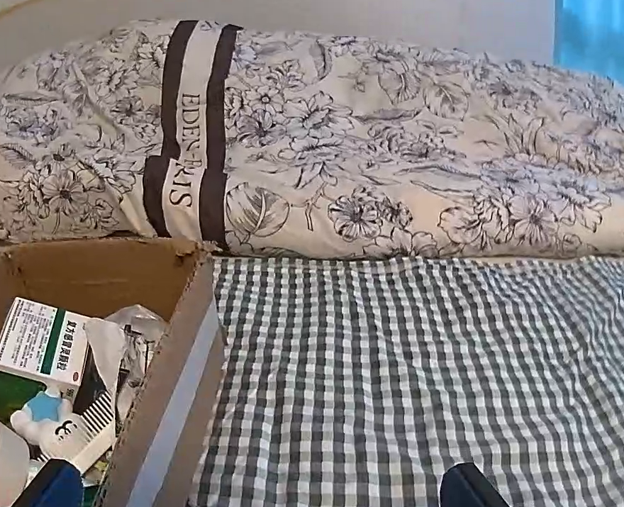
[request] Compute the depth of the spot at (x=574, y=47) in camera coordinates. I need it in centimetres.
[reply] 120.4 cm.
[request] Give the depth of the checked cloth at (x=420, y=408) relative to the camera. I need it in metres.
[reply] 0.378 m.
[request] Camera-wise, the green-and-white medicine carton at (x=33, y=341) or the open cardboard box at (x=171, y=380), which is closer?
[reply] The open cardboard box.
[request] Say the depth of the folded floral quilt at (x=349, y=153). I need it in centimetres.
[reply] 73.4 cm.
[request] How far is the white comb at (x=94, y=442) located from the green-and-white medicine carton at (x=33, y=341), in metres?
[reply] 0.121 m.
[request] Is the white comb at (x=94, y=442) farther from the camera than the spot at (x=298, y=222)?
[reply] No.
